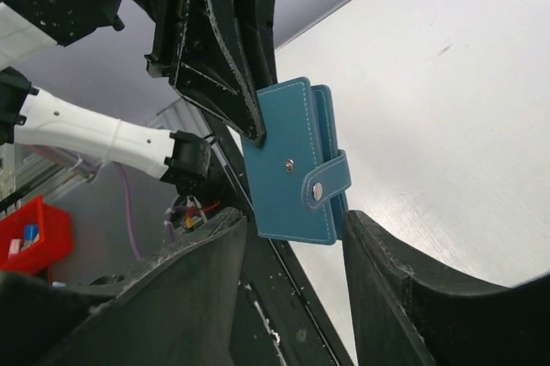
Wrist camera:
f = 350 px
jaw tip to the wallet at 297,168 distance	3.0 in
